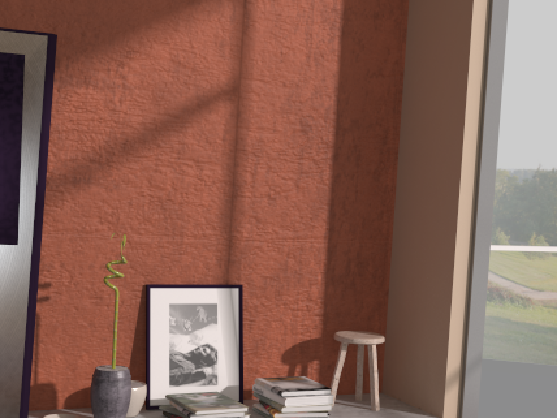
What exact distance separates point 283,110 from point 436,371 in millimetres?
1429

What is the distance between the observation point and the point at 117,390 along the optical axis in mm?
4818

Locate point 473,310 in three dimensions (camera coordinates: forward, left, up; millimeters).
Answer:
(5290, -901, -472)

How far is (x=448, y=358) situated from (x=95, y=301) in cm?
161

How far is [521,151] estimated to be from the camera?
21.7 metres

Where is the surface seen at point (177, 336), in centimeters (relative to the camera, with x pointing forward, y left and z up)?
(529, 45, -58)

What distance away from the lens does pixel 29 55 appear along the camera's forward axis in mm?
4595

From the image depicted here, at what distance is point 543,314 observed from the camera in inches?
856

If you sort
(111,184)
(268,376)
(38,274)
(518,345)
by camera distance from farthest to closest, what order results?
(518,345), (268,376), (111,184), (38,274)

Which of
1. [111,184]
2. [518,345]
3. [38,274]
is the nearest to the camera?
[38,274]

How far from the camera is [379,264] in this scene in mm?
5764

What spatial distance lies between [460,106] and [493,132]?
20cm

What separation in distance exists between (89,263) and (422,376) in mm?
1639

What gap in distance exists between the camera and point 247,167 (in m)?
5.43

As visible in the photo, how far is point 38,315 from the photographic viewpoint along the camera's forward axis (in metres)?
5.09

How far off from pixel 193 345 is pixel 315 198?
3.01 ft

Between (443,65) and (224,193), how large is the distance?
1188mm

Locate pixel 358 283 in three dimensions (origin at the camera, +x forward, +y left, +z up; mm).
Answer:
(5720, -398, -369)

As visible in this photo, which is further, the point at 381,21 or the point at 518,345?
the point at 518,345

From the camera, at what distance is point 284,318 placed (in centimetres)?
557

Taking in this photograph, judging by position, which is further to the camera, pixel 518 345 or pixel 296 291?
pixel 518 345

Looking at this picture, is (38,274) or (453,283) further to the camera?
(453,283)

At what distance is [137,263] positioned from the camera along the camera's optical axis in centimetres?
525
